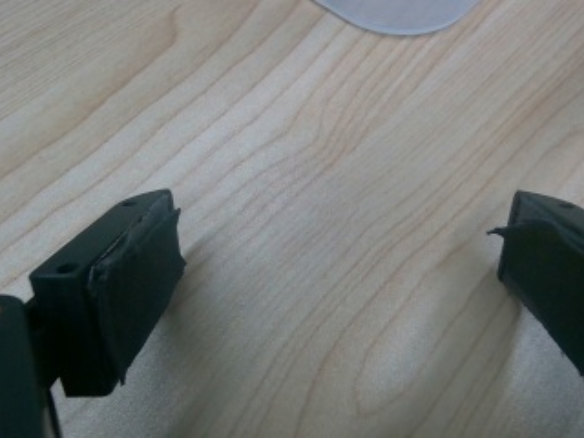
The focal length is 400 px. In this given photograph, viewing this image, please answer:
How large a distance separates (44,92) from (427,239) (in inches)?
4.95

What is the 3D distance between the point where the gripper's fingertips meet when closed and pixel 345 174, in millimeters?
15

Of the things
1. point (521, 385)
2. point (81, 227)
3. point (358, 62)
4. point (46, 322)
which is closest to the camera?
point (46, 322)

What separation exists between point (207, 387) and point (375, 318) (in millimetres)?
42

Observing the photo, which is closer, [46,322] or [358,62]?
[46,322]

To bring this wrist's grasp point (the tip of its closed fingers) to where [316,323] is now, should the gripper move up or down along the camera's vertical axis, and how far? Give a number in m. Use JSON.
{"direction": "down", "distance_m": 0.023}

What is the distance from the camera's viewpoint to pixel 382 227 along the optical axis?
0.344 feet

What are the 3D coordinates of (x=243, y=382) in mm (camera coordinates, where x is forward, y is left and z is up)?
(91, 11, -37)

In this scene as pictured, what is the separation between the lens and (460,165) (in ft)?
0.367

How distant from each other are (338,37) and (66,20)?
9.6 cm

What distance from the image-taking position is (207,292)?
10.0 cm

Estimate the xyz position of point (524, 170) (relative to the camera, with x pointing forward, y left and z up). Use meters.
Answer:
(0.110, -0.067, 0.014)

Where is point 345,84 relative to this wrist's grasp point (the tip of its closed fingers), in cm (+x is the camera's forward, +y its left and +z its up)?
(1.4, -0.2, 4.5)

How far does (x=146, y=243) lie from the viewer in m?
0.077

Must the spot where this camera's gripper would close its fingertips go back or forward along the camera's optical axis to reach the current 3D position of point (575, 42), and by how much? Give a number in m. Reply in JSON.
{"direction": "forward", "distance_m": 0.019}

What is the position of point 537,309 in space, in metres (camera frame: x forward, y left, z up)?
(0.078, -0.050, -0.018)

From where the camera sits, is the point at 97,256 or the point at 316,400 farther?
the point at 316,400

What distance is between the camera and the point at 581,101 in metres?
0.119

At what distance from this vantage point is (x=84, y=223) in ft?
0.359

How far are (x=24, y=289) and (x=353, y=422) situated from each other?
0.087m

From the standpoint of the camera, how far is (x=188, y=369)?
0.092 meters

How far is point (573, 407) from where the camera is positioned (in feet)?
0.278

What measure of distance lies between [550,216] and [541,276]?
0.040 feet

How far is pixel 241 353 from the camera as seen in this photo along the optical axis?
0.093 meters

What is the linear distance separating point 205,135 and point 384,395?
8.5 cm

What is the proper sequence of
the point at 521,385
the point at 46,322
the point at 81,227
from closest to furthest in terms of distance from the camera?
1. the point at 46,322
2. the point at 521,385
3. the point at 81,227

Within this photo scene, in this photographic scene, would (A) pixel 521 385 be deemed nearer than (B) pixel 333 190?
Yes
